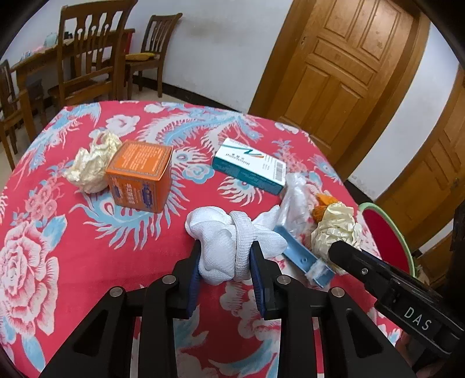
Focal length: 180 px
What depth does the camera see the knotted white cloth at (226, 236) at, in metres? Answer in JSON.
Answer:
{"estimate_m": 0.111}
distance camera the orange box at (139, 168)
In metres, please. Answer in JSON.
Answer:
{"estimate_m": 0.126}
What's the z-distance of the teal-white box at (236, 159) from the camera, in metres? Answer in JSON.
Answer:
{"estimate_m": 0.206}
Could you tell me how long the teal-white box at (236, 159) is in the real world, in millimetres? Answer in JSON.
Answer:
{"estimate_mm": 88}
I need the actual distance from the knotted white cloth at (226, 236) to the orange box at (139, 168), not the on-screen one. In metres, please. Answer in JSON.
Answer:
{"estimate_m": 0.084}
